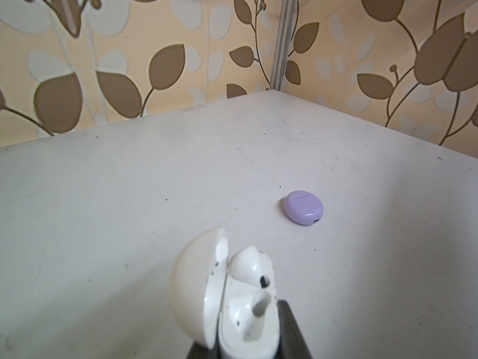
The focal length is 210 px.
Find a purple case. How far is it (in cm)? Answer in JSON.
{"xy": [304, 209], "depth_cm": 26.1}
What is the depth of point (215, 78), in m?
0.603
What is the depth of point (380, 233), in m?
0.270
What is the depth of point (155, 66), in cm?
47.0
